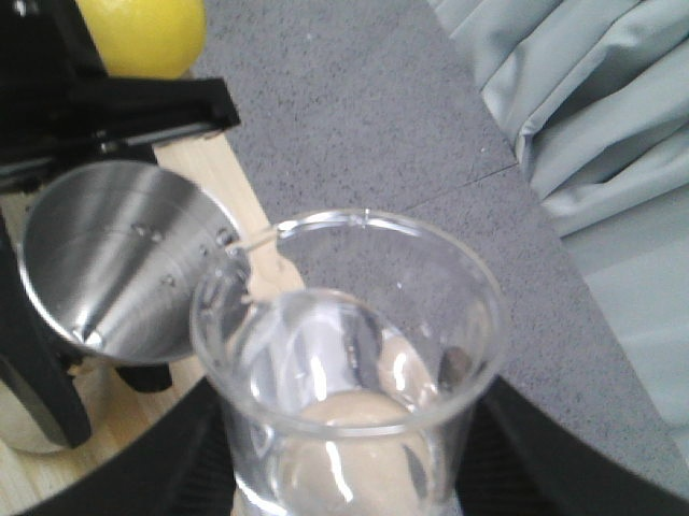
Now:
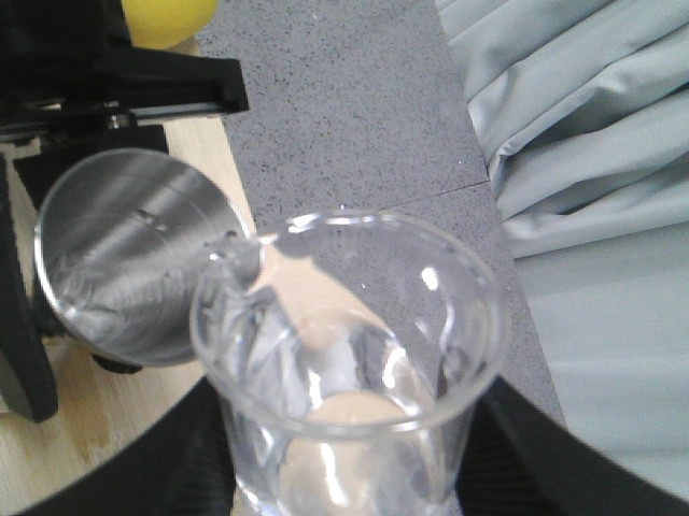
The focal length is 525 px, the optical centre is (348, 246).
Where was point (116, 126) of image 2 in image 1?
[105, 152]
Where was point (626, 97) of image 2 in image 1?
[640, 49]
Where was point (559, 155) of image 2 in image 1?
[584, 122]
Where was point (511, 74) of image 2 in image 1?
[520, 53]
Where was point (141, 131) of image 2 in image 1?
[128, 151]
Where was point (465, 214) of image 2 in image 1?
[498, 200]
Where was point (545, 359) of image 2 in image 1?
[614, 336]
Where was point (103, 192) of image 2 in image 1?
[87, 204]
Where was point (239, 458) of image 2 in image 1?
moved
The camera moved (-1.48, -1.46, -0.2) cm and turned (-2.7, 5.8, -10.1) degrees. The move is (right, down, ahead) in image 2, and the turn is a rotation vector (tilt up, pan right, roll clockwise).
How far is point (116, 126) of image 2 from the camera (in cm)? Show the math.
Match in image 1: (105, 152)
Lens distortion: small
With the camera's turn undone = (105, 152) rotated by (2.7, -5.8, 10.1) degrees = (58, 72)
Shift in x = 58 - 116 = -58 px
Pixels from centre = 58 - 348 = -290 px
Depth = (focal length × move right - pixels from centre × move ahead) / shift = (525 × (-1.48) - (-290) × (-0.2)) / (-58) = (-777 - 58) / (-58) = -835 / (-58) = 14.4 cm
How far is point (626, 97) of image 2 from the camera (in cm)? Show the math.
Match in image 1: (640, 49)
Lens distortion: small
With the camera's turn undone = (640, 49) rotated by (2.7, -5.8, 10.1) degrees = (609, 80)
Shift in x = 609 - 626 = -17 px
Pixels from centre = 609 - 348 = 261 px
Depth = (focal length × move right - pixels from centre × move ahead) / shift = (525 × (-1.48) - 261 × (-0.2)) / (-17) = (-777 - (-52.2)) / (-17) = -724.8 / (-17) = 42.6 cm
